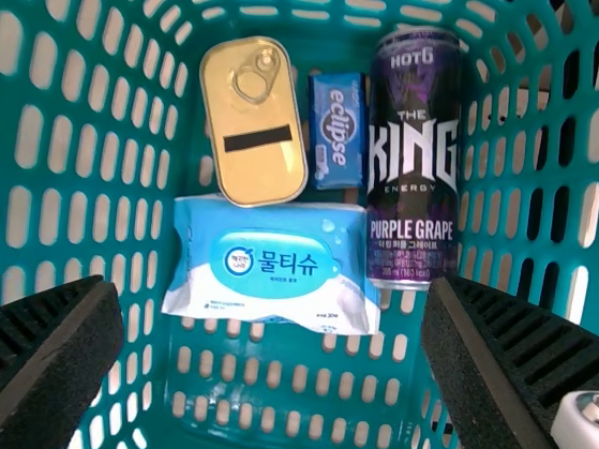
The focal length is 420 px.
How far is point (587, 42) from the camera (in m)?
0.174
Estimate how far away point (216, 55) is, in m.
0.256
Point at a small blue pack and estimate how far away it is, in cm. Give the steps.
Pixel: (337, 93)
Opposite edges: (336, 74), (339, 188)
Span in pixels = √((339 − 336)² + (188 − 74)²) = 114 px
Physical span ≈ 7.6 cm
Distance from the camera = focal length × physical span / span in pixels = 420 × 7.6 / 114 = 28.0 cm
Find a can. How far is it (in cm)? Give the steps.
Pixel: (413, 198)
Opposite edges: (410, 288), (416, 27)
Span in pixels = √((416 − 410)² + (288 − 27)²) = 261 px
Physical span ≈ 15.5 cm
Distance from the camera = focal length × physical span / span in pixels = 420 × 15.5 / 261 = 24.9 cm
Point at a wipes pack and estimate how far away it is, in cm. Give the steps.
Pixel: (288, 262)
Opposite edges: (269, 322), (282, 205)
Span in pixels = √((282 − 269)² + (322 − 205)²) = 118 px
Physical span ≈ 7.7 cm
Distance from the camera = focal length × physical span / span in pixels = 420 × 7.7 / 118 = 27.4 cm
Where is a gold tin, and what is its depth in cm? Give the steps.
Pixel: (245, 75)
Opposite edges: (239, 40), (268, 204)
Span in pixels = √((268 − 239)² + (204 − 40)²) = 167 px
Physical span ≈ 10.2 cm
Distance from the camera = focal length × physical span / span in pixels = 420 × 10.2 / 167 = 25.7 cm
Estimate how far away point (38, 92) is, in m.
0.172
